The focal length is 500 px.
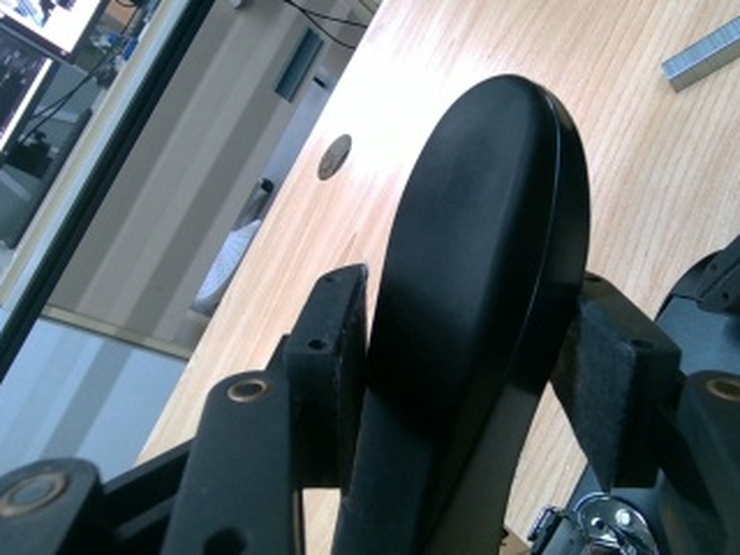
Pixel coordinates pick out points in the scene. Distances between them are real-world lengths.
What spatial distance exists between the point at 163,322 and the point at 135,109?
64.9cm

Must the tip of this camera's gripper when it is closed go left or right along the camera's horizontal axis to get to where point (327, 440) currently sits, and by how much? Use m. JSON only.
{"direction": "left", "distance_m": 0.024}

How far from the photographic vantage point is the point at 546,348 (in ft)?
0.243

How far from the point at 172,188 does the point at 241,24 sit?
48.5 cm

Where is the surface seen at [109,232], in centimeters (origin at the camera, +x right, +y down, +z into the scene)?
(-67.0, -11.7, 134.3)

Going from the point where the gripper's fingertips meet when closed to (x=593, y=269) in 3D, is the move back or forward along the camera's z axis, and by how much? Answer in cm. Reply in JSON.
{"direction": "forward", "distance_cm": 10.7}

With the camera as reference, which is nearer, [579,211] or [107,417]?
[579,211]

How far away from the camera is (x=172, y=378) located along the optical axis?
1.460 m

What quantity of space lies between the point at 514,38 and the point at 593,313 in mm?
313

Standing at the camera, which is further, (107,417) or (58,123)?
(58,123)

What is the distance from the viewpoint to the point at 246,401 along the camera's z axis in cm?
6.8

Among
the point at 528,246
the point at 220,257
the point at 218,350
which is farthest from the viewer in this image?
the point at 220,257

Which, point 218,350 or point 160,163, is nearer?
point 218,350

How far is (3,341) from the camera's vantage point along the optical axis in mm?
993

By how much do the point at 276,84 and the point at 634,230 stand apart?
4.728 ft

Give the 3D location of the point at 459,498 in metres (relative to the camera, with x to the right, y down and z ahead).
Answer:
(0.013, 0.032, 0.073)

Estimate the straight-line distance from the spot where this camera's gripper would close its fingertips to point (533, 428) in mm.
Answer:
126

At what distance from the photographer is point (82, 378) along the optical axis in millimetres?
1345

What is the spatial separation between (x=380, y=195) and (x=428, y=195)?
0.307 m

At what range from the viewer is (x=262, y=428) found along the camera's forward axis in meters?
0.063

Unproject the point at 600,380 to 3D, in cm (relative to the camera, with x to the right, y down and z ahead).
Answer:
(3.6, 1.6, 7.5)

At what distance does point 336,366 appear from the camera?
0.240ft

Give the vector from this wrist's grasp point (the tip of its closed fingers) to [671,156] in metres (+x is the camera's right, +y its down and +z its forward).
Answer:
(0.116, -0.061, 0.099)

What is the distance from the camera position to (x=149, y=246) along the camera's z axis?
1409 mm

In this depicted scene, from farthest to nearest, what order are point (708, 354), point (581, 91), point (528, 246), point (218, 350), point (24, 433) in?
point (24, 433), point (218, 350), point (581, 91), point (708, 354), point (528, 246)

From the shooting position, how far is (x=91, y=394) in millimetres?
1366

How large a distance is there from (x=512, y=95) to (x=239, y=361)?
1.364 feet
